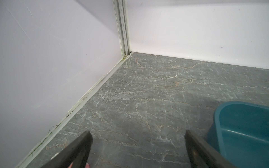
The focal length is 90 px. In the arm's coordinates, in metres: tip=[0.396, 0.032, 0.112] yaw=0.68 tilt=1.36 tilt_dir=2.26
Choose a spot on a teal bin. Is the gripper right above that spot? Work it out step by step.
Teal bin: pixel (239, 131)
Spot straight below the gripper: (139, 166)
Offset right in the picture ≈ 0.184 m
Offset up in the picture ≈ 0.038 m
Picture right, in the arm's axes = (cos(yaw), sin(yaw)) = (cos(0.68), sin(0.68)) = (0.778, 0.629)
Picture up, in the arm's axes = (-sin(yaw), cos(yaw)) = (-0.629, 0.778)
Move = offset right * picture right + offset up * picture up = 0.184 * (0.778, 0.629) + 0.038 * (-0.629, 0.778) = (0.119, 0.145) m
Goal = tip + move = (0.396, 0.032) + (0.119, 0.145) = (0.515, 0.177) m
Distance to move = sqrt(0.119^2 + 0.145^2) = 0.188 m
Lined up (within 0.02 m)? 0.188 >= 0.02, so no
